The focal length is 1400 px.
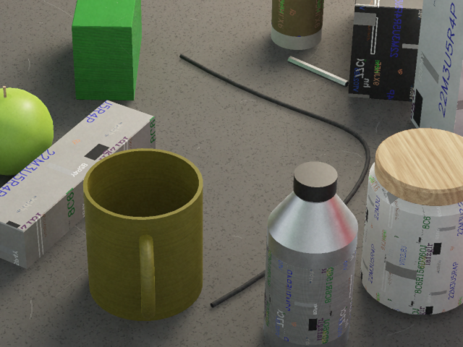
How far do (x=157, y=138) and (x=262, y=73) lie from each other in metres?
0.15

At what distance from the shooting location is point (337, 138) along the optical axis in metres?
1.25

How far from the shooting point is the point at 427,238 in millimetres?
1012

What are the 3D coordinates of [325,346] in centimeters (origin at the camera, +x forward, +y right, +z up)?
(101.8, 6.8, -12.6)

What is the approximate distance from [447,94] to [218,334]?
30.1cm

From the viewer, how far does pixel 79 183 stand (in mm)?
1131

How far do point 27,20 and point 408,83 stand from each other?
0.40 metres

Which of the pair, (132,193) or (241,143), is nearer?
(132,193)

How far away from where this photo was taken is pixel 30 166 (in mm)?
1146

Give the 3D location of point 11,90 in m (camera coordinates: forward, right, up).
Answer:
(1.184, -0.186, 0.071)

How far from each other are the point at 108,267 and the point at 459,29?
1.144 feet

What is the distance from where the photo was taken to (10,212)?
109.7 centimetres

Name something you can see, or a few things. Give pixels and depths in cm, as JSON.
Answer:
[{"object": "mug", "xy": [144, 249], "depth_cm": 99.1}]

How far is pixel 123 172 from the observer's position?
3.520 feet

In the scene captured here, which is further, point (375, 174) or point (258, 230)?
point (258, 230)

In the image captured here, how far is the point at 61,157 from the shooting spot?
115.7 centimetres

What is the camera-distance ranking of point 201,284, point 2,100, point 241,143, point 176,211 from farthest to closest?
point 241,143 > point 2,100 > point 201,284 > point 176,211

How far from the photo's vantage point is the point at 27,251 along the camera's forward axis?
109.2 centimetres
